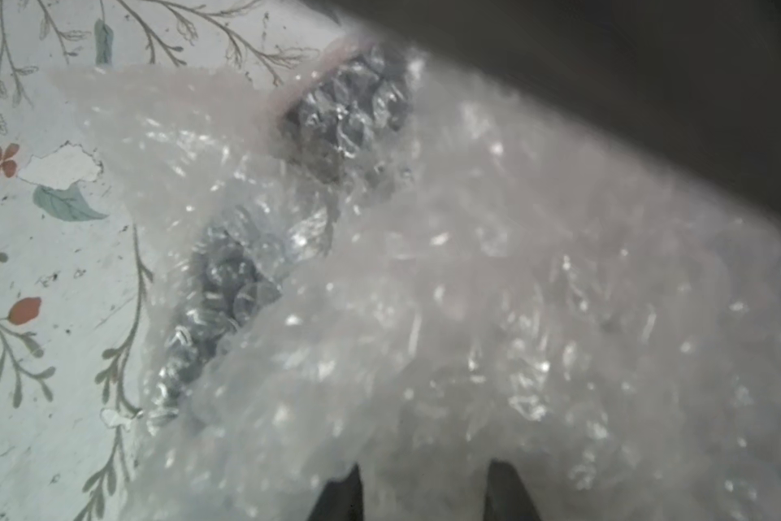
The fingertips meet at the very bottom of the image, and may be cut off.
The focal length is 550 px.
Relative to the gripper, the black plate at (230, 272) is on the left.
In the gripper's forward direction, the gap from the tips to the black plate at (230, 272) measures 5.9 centimetres.
